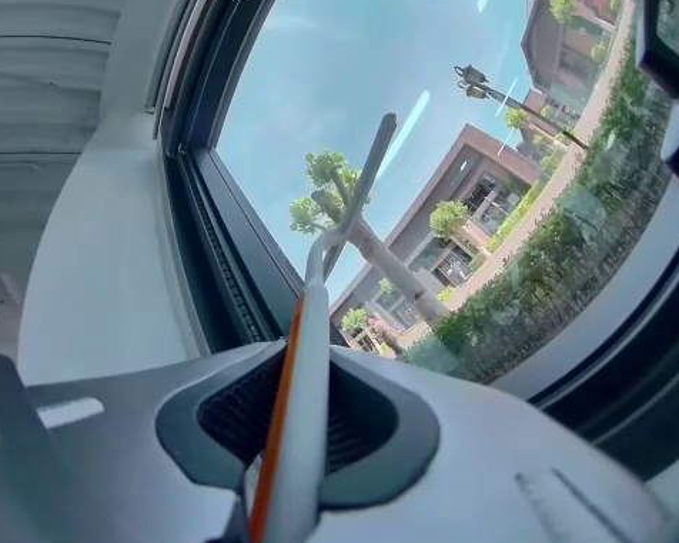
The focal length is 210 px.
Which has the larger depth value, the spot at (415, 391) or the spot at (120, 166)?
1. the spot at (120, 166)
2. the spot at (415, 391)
1.
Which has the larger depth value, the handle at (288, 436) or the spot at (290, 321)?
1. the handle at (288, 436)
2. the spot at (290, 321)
2.
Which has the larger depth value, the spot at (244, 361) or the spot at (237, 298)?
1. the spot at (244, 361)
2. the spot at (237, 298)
2.
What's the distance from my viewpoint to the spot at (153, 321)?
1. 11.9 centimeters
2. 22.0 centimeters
2.
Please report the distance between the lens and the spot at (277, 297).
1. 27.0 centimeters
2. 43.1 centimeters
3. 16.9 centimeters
1.
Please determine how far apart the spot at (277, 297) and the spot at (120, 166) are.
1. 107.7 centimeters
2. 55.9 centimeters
2.
